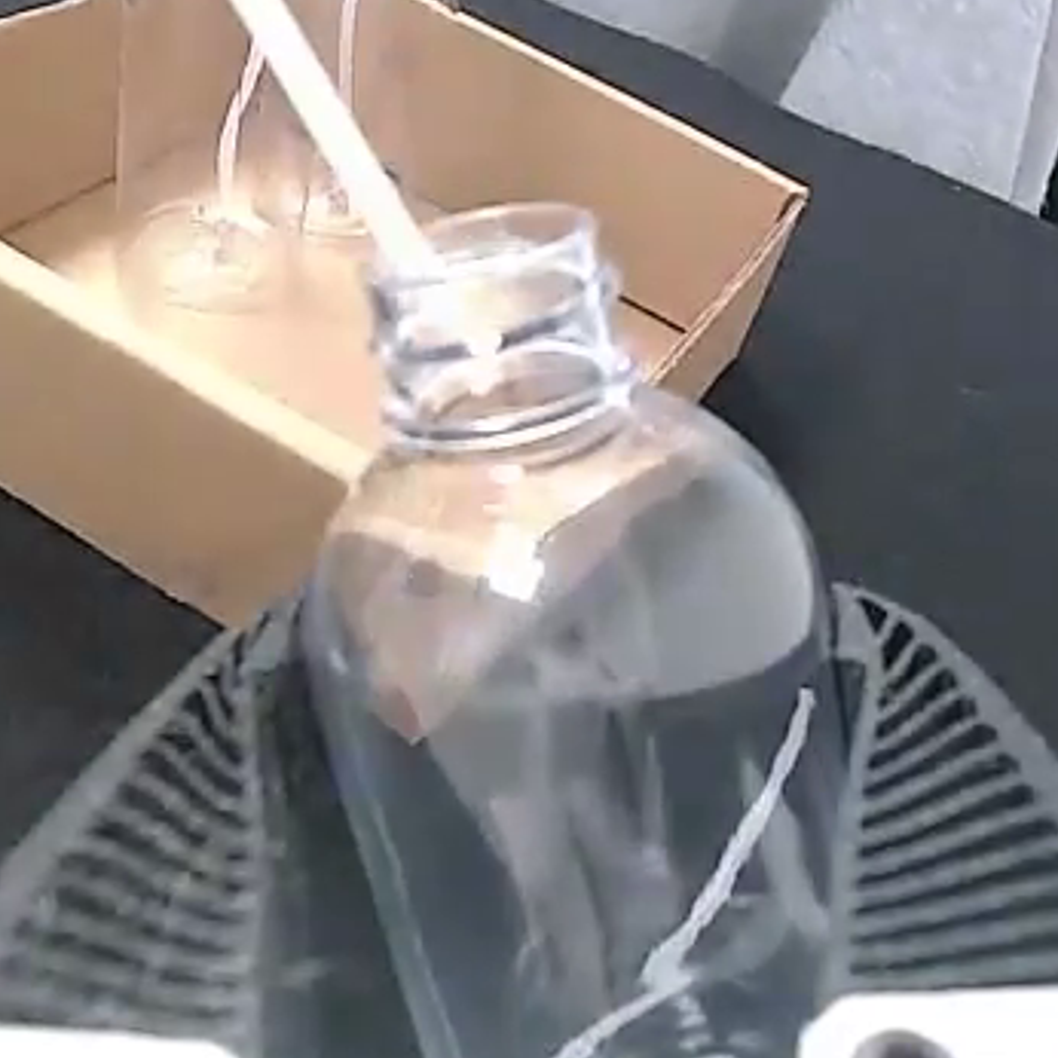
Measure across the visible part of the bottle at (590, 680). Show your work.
Real span ≈ 4.1 cm
Opposite edges: (323, 718), (826, 648)
Apparent span = √((826 − 323)² + (718 − 648)²) = 508 px
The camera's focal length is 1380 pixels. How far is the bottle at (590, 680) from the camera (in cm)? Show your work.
Distance = focal length × real span / apparent span = 1380 × 4.1 / 508 = 11.1 cm
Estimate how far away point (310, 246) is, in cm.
32.1
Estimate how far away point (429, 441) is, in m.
0.109
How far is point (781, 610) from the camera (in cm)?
11.1
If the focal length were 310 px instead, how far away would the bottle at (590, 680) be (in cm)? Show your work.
Distance = focal length × real span / apparent span = 310 × 4.1 / 508 = 2.5 cm
